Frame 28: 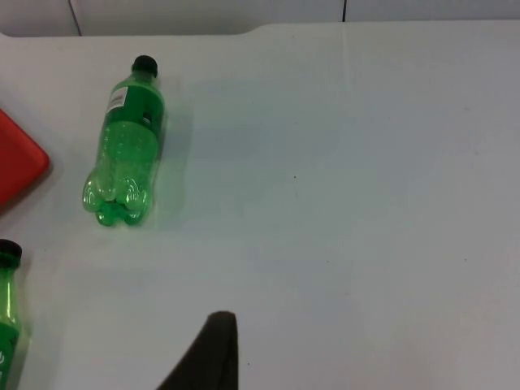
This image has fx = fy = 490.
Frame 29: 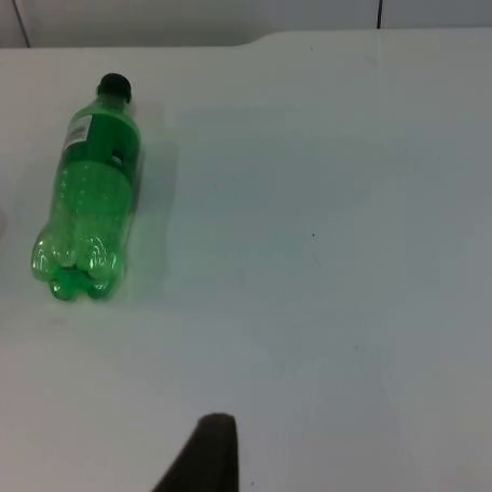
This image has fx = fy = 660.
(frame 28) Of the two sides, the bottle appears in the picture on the left.
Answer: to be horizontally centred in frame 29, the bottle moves right.
